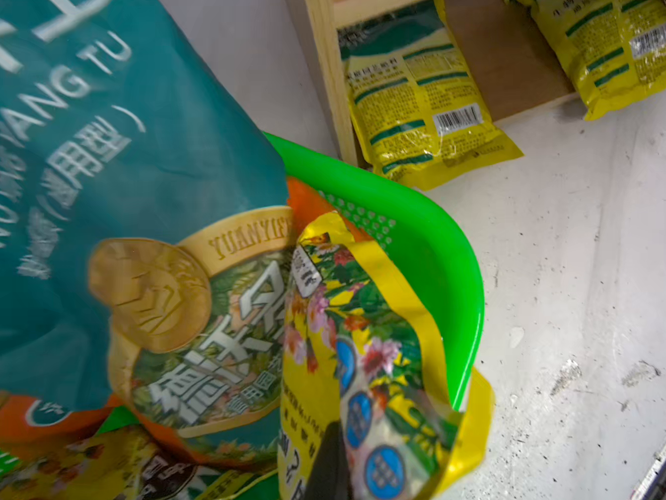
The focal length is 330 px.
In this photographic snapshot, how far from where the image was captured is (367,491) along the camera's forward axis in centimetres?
6.9

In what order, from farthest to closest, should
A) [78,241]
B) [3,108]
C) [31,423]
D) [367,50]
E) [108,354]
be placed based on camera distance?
[367,50]
[31,423]
[108,354]
[78,241]
[3,108]

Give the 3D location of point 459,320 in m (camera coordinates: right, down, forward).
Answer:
(0.076, 0.040, 0.193)

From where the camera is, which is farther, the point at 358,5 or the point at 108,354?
the point at 108,354

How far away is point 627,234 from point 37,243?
0.386m

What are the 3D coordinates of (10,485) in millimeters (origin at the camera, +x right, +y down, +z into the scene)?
(-173, 120, 202)

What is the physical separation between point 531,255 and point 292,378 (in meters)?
0.234

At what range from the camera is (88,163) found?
0.138m

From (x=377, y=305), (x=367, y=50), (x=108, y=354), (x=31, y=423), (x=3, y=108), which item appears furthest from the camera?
(x=367, y=50)

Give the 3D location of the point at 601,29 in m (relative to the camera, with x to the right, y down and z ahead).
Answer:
(0.219, -0.169, 0.248)

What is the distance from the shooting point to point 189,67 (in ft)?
0.504

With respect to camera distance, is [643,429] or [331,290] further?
[643,429]

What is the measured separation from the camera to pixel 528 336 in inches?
9.98

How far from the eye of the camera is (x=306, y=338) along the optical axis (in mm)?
121

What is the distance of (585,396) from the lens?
0.237 meters

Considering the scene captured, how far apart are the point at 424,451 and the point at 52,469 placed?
0.242m

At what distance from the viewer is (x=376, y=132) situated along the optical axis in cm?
28.7

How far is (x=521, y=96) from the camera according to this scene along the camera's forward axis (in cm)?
28.3

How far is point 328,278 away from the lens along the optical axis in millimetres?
125

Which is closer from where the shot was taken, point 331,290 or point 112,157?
point 331,290

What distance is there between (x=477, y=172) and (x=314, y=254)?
0.707 ft

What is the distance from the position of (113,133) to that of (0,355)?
5.02 inches

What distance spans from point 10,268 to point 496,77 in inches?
13.85
